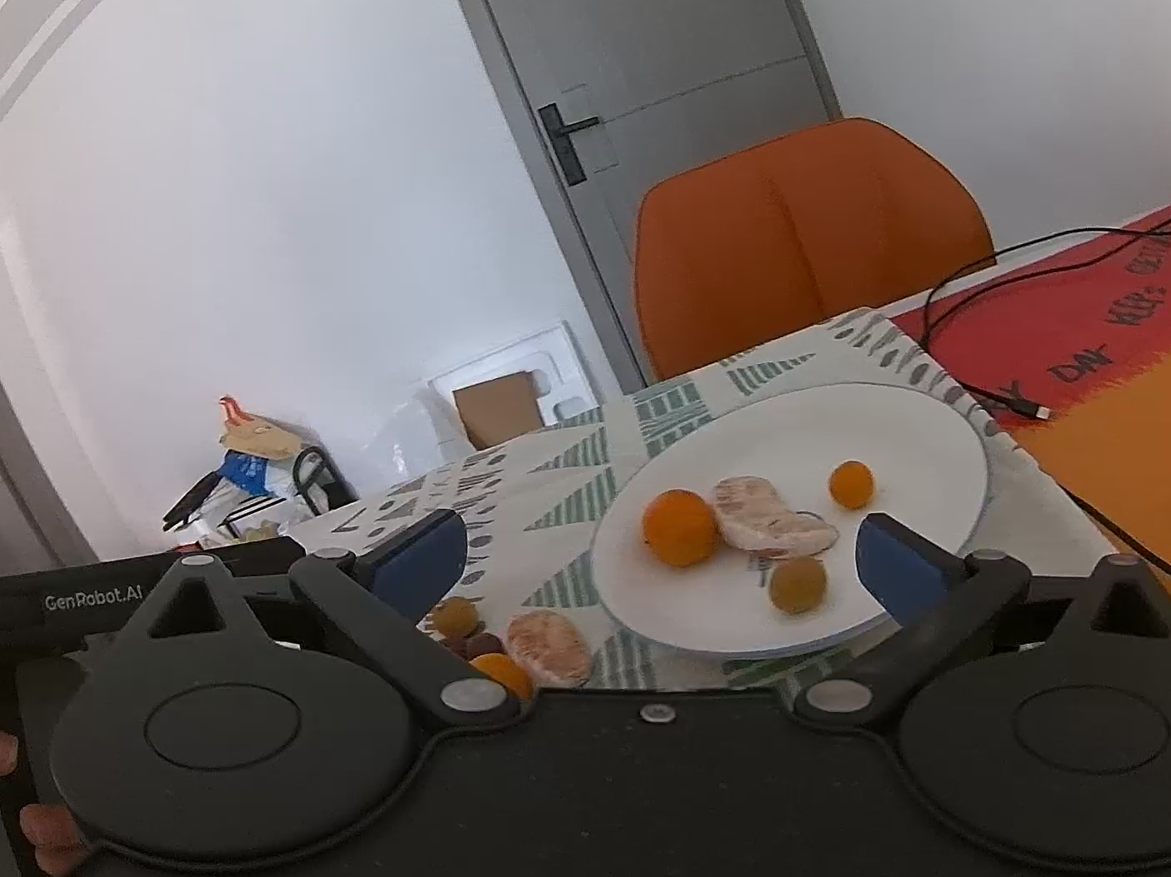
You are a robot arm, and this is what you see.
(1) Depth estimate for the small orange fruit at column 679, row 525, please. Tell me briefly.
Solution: Looks like 12.4 inches.
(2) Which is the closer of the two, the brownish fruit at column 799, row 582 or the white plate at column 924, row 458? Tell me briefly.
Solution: The brownish fruit is nearer.
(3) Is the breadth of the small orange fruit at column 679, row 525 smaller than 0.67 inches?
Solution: No
